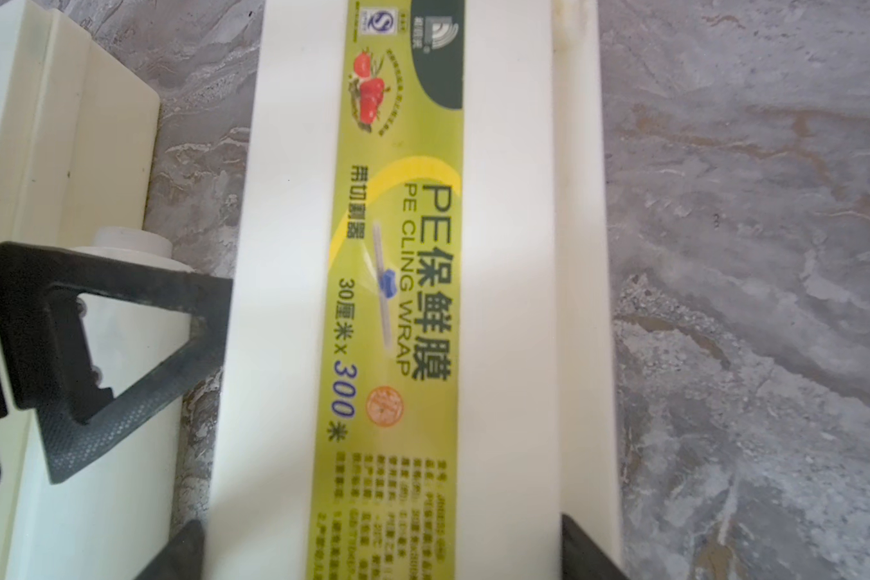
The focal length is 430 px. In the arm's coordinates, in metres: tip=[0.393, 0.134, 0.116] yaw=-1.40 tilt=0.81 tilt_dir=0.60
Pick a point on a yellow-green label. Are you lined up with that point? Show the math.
Yellow-green label: pixel (380, 569)
Where the gripper would land if lowered straight down: (381, 543)
Offset right in the picture ≈ 0.004 m
Offset up in the picture ≈ -0.003 m
Picture right, in the arm's axes = (cos(yaw), sin(yaw)) = (cos(-1.40), sin(-1.40)) = (0.170, -0.985)
Picture up, in the arm's axes = (-sin(yaw), cos(yaw)) = (0.985, 0.170)
Move = offset right * picture right + offset up * picture up = 0.004 * (0.170, -0.985) + (-0.003) * (0.985, 0.170) = (-0.002, -0.004) m
Goal = tip + move = (0.393, 0.134) + (-0.002, -0.004) = (0.391, 0.130) m
Distance to move = sqrt((-0.002)^2 + (-0.004)^2) = 0.004 m
Lined up (within 0.02 m)? 0.004 < 0.02, so yes
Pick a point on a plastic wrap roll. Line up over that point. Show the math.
Plastic wrap roll: pixel (89, 523)
Where the gripper would land if lowered straight down: (381, 543)
Offset right in the picture ≈ -0.162 m
Offset up in the picture ≈ -0.019 m (measured parallel to the ground, though from here the point appears above the landing spot)
Picture right, in the arm's axes = (cos(yaw), sin(yaw)) = (cos(-1.40), sin(-1.40)) = (0.170, -0.985)
Picture up, in the arm's axes = (-sin(yaw), cos(yaw)) = (0.985, 0.170)
Move = offset right * picture right + offset up * picture up = -0.162 * (0.170, -0.985) + (-0.019) * (0.985, 0.170) = (-0.046, 0.156) m
Goal = tip + move = (0.393, 0.134) + (-0.046, 0.156) = (0.347, 0.290) m
Distance to move = sqrt((-0.046)^2 + 0.156^2) = 0.163 m
Lined up before moving (within 0.02 m)? 0.163 >= 0.02, so no
